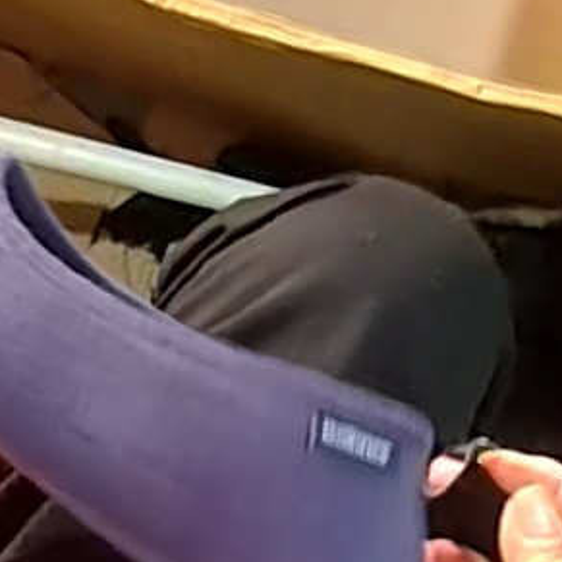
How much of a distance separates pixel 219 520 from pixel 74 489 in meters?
0.042

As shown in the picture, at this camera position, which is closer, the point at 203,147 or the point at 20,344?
the point at 20,344

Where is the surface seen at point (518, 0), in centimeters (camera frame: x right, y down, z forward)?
(18.8, -22.2, 97.5)

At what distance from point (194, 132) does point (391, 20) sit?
0.182 m

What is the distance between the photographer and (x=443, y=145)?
84.5cm

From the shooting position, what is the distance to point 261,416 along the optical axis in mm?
332

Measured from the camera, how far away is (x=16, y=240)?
1.120 feet

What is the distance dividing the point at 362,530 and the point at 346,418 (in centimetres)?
3.2

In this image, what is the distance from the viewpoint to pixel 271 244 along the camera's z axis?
1.484 ft

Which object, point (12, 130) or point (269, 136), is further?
point (269, 136)

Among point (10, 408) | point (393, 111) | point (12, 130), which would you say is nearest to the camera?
point (10, 408)

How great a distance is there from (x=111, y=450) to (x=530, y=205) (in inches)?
21.85

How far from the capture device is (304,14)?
3.137 ft

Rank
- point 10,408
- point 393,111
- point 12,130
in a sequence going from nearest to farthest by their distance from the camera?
point 10,408
point 12,130
point 393,111

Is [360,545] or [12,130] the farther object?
[12,130]

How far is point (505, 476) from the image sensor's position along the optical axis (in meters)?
0.401

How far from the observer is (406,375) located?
1.392 ft

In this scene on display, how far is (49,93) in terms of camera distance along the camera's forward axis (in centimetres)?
91.5

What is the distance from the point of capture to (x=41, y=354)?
0.322 meters

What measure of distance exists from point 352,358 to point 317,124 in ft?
1.579

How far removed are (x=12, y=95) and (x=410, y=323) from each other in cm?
56.2

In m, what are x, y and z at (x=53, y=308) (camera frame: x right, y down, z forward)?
(-0.064, 0.008, 0.330)

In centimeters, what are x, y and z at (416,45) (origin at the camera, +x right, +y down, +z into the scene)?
(10.5, -18.3, 94.4)
